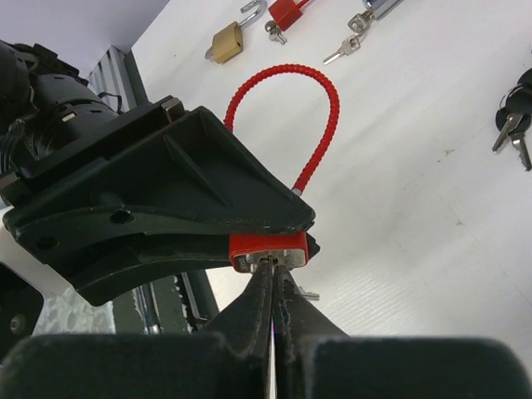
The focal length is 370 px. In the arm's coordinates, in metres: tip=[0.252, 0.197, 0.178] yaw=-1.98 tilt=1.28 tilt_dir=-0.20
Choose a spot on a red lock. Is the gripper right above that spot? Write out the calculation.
Red lock: pixel (248, 250)
Spot straight below the gripper: (400, 313)
Error right in the image ≈ -0.008 m
Error up in the image ≈ 0.009 m
Image right, in the arm's axes = (cos(yaw), sin(yaw)) = (cos(-1.98), sin(-1.98)) = (-0.398, -0.917)
Image up, in the arm's axes = (-sin(yaw), cos(yaw)) = (0.917, -0.398)
Move = error right × image right + error up × image up = -0.008 × (-0.398, -0.917) + 0.009 × (0.917, -0.398) = (0.011, 0.004) m
New position = tip + move = (0.252, 0.197) + (0.011, 0.004) = (0.263, 0.201) m
Length of the move = √(0.011² + 0.004²) = 0.012 m
Lined up (within 0.02 m)? 0.012 < 0.02, so yes
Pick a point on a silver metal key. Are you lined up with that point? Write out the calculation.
Silver metal key: pixel (512, 120)
Spot straight below the gripper: (400, 313)
Error right in the image ≈ 0.101 m
Error up in the image ≈ 0.130 m
Image right, in the arm's axes = (cos(yaw), sin(yaw)) = (cos(-1.98), sin(-1.98)) = (-0.398, -0.917)
Image up, in the arm's axes = (-sin(yaw), cos(yaw)) = (0.917, -0.398)
Move = error right × image right + error up × image up = 0.101 × (-0.398, -0.917) + 0.130 × (0.917, -0.398) = (0.079, -0.144) m
New position = tip + move = (0.252, 0.197) + (0.079, -0.144) = (0.331, 0.053) m
Length of the move = √(0.079² + (-0.144)²) = 0.164 m
Lined up (within 0.02 m)? 0.164 ≥ 0.02, so no
